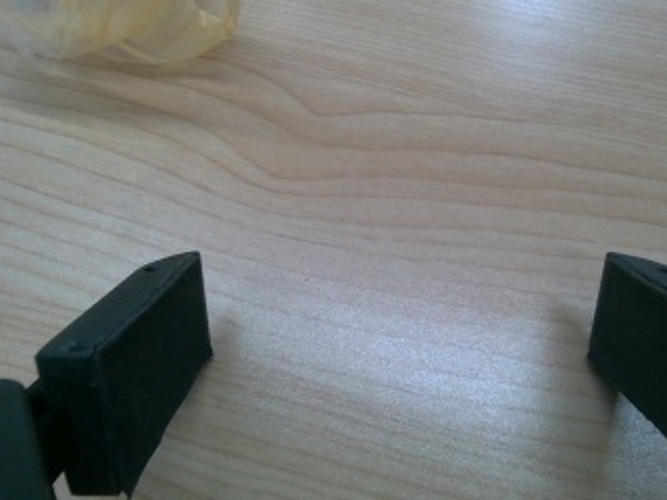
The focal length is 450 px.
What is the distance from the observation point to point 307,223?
0.383 ft

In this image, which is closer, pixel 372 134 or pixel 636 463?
pixel 636 463

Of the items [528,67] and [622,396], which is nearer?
[622,396]

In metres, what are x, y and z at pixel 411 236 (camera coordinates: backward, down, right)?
(-0.114, -0.003, 0.020)

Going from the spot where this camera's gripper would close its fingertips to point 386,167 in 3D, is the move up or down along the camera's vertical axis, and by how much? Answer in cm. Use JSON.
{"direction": "up", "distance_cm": 2.9}

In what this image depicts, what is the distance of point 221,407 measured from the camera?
97 mm

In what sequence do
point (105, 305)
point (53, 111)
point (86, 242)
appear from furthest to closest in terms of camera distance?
point (53, 111), point (86, 242), point (105, 305)

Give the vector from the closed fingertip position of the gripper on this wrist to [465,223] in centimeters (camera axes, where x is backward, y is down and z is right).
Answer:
(-0.3, -1.3, 1.9)

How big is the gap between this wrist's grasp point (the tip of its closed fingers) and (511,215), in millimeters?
35

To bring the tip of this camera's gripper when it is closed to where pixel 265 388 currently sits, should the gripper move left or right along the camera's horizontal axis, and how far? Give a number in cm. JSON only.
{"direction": "left", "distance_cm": 3.0}

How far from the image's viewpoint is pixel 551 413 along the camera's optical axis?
0.09m

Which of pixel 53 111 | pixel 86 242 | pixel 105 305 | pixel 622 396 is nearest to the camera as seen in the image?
pixel 105 305

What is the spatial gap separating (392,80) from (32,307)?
11.5 centimetres

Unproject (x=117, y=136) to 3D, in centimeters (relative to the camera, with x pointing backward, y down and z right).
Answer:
(-13.4, -3.3, -6.2)

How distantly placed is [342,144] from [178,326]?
7.2 centimetres

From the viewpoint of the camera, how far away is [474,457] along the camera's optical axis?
8.9 cm

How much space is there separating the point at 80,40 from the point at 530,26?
0.14 meters

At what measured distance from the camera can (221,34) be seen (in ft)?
0.49

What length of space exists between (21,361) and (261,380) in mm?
54

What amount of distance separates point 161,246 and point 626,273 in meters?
0.10

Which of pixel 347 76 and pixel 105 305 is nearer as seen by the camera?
pixel 105 305

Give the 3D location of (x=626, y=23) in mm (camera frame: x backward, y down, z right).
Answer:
(-148, -77, 100)

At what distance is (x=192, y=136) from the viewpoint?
132mm

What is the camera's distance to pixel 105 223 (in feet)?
0.39

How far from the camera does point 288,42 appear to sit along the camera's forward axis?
15.0 cm

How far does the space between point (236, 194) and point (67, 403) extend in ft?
0.23

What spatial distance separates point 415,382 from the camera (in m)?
0.10
